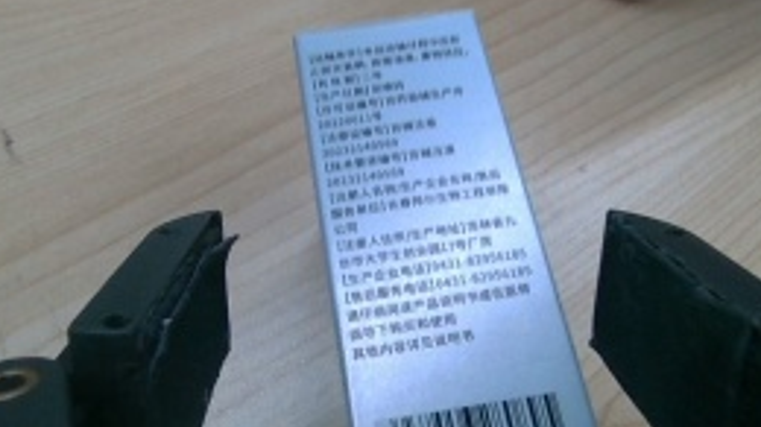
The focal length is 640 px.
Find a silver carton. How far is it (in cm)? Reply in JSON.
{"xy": [449, 308], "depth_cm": 10.0}
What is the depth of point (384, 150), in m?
0.11
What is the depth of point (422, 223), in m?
0.10
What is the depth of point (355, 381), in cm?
9.5
